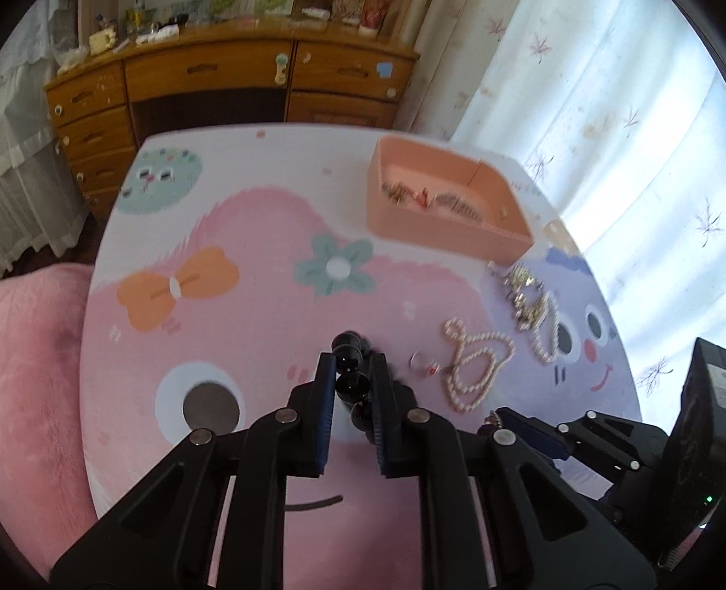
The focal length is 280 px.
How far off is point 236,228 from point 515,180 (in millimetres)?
464

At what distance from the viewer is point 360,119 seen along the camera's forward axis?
0.759 m

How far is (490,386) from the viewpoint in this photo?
0.224 m

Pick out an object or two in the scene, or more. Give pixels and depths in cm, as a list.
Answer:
- peach tray [430, 229]: 25.8 cm

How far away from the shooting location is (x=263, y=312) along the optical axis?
20.8 centimetres

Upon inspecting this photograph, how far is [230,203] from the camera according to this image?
0.815 feet

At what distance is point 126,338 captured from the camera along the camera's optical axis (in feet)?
0.536

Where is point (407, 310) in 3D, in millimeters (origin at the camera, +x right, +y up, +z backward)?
(38, -13, -241)

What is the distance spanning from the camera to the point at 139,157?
0.247 meters

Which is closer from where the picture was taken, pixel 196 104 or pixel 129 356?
pixel 129 356

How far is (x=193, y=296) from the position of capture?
0.646ft

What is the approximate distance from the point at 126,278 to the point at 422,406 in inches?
10.69

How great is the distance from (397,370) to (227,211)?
0.691 ft

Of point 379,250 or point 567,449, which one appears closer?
point 567,449

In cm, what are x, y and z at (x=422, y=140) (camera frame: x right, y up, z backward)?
(9.7, 24.4, -39.6)

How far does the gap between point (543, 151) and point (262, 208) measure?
52.3 centimetres

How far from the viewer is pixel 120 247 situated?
0.634ft

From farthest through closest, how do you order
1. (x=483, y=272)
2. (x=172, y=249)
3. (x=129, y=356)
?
(x=483, y=272) > (x=172, y=249) > (x=129, y=356)
